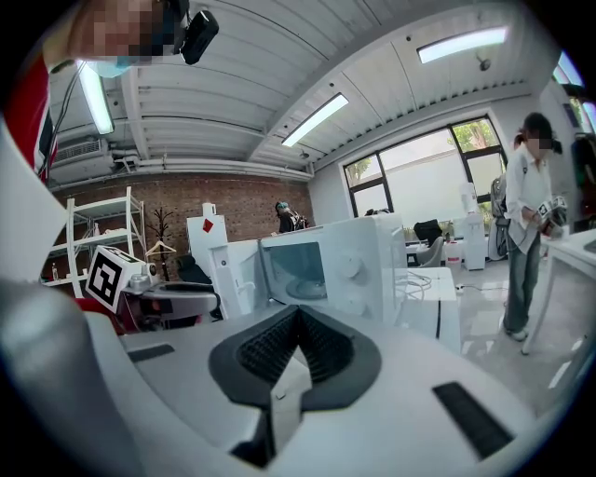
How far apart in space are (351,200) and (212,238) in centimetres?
302.6

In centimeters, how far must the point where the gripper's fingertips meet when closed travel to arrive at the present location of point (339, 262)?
12.9

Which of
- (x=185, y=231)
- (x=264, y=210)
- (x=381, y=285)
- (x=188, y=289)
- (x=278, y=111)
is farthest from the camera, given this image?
(x=264, y=210)

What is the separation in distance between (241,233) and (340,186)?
248.4cm

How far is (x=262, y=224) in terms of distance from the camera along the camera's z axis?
2.937m

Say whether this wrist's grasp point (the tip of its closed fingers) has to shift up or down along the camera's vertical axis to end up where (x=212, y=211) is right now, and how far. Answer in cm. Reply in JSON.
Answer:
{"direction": "up", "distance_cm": 44.7}

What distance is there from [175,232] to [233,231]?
1.023 m

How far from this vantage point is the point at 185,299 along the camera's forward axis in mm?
127

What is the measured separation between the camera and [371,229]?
0.617 ft

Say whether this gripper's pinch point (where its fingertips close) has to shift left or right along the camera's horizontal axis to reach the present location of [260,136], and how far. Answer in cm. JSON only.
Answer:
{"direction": "left", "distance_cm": 59.2}

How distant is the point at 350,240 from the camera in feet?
0.699

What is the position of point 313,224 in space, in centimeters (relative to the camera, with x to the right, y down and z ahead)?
(41.9, -36.8, 389.4)

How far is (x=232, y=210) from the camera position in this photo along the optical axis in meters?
2.565

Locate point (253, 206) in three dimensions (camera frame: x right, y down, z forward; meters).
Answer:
(-0.939, -0.651, 2.851)

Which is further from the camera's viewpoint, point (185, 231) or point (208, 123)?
point (185, 231)

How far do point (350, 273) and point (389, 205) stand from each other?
10.397 ft

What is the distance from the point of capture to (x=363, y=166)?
9.653ft

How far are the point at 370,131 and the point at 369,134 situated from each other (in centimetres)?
6.4

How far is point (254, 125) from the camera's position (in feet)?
6.093

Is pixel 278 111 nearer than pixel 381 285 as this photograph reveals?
No

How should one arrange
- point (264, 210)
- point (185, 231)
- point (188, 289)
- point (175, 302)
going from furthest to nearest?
point (264, 210) → point (185, 231) → point (188, 289) → point (175, 302)

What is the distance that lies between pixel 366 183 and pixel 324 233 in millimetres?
3326

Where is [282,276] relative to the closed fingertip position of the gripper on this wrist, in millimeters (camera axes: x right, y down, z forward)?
(-46, 79, 358)

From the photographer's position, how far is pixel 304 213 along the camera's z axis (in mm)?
3735

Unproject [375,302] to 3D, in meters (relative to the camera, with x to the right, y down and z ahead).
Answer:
(0.123, 0.103, 0.195)

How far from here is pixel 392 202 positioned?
2638 mm

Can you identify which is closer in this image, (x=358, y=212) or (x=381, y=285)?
(x=381, y=285)
